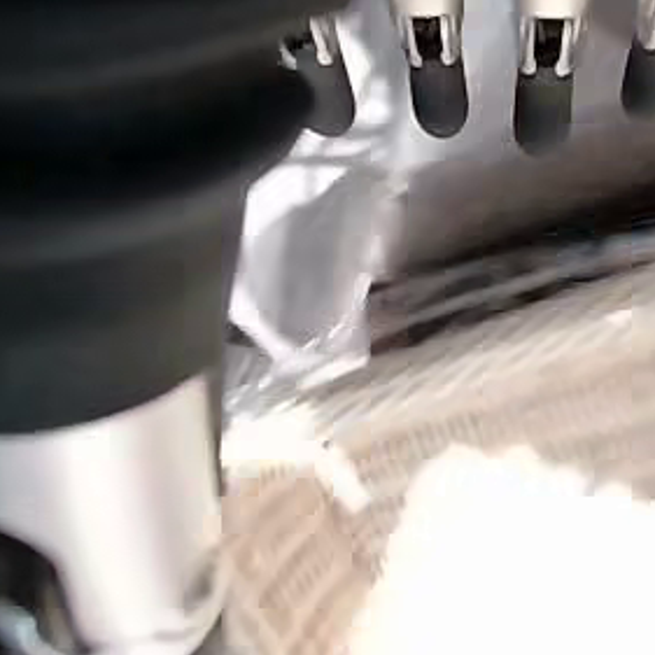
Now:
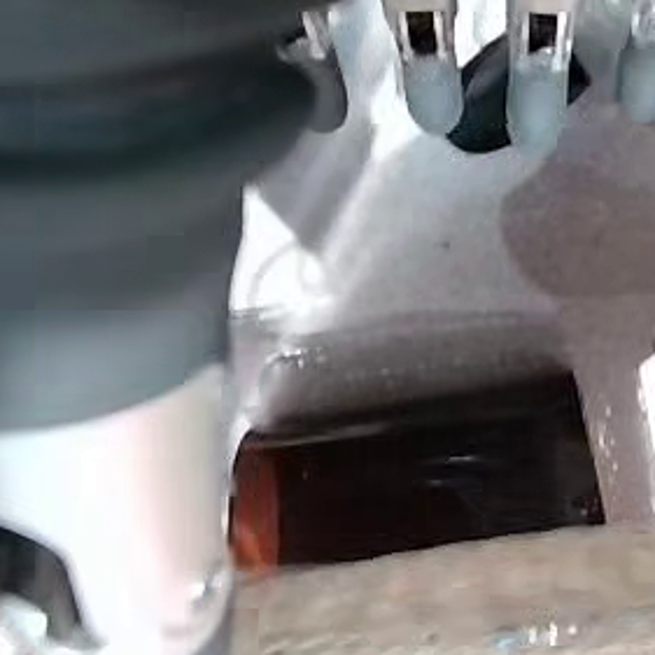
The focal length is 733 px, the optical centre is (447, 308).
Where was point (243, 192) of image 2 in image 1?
on the gripper
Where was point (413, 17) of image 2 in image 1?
on the gripper
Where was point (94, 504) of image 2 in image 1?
on the gripper
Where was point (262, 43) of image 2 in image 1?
on the gripper
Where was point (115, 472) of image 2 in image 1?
on the gripper
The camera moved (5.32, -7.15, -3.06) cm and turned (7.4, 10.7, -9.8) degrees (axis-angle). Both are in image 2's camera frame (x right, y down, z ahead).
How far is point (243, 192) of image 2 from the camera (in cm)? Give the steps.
Same point in image 1: it moves with the camera, so can't triangulate
Depth ~ 6.5 cm
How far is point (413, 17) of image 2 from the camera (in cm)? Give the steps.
Same point in image 1: it moves with the camera, so can't triangulate
Depth ~ 14.2 cm
